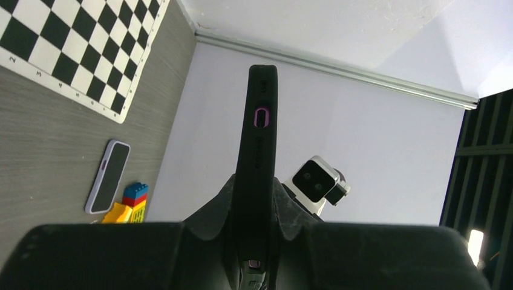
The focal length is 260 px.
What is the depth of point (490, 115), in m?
2.176
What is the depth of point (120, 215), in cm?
59.3
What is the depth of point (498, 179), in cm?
194.0
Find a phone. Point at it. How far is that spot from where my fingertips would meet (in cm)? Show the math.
Where the fingertips would meet: at (250, 178), depth ≈ 14.9 cm
Phone: at (111, 169), depth ≈ 54.0 cm
Ahead = object depth − fingertip depth = 54.0 − 14.9 = 39.1 cm
Right of the fingertips ≈ -29.8 cm
Down from the fingertips ≈ 3.1 cm
Straight-line distance = √(ahead² + right² + down²) = √(39.1² + (-29.8)² + 3.1²) = 49.3 cm
